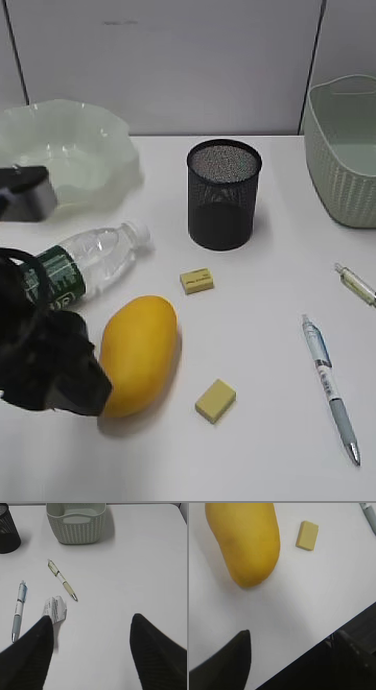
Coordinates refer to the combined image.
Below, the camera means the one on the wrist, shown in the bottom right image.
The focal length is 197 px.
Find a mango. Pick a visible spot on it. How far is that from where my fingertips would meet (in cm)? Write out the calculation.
Where the fingertips would meet: pixel (291, 644), depth ~ 12.0 cm
Mango: pixel (244, 543), depth ~ 17.4 cm
Ahead = object depth - fingertip depth = 17.4 - 12.0 = 5.4 cm
Right of the fingertips ~ -4.0 cm
Down from the fingertips ~ -7.5 cm
Total distance = sqrt(ahead**2 + right**2 + down**2) = sqrt(5.4**2 + (-4.0)**2 + (-7.5)**2) = 10.1 cm
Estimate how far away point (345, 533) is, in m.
0.272
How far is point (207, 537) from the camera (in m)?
0.208
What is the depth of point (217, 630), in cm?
21.6
